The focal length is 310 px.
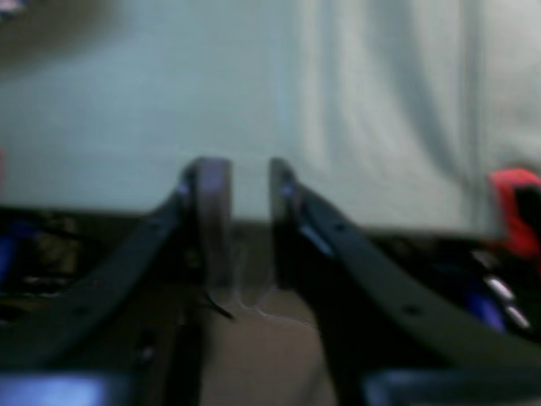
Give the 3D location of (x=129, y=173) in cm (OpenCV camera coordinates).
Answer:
(-9.9, -2.1, 21.1)

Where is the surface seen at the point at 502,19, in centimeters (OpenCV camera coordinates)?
(18.6, -14.8, 26.0)

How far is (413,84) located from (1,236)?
0.321 meters

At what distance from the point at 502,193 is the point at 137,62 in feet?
0.941

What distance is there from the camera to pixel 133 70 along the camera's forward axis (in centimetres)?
22.0

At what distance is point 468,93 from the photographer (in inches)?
9.79

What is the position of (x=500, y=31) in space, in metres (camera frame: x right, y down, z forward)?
(0.183, -0.138, 0.259)

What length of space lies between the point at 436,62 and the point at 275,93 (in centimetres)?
12.9

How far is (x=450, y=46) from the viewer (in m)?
0.251

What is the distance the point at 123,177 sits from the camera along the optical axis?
21.0 centimetres

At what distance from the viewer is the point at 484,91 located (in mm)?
251

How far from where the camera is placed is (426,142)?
24.1 cm

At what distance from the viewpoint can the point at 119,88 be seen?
0.217 metres

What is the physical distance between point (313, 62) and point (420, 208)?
13.5 cm

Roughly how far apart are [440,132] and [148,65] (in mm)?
225

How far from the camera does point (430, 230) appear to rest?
23.7 cm

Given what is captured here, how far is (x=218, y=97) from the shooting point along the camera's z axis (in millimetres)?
225

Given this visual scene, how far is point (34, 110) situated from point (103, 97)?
0.048 meters
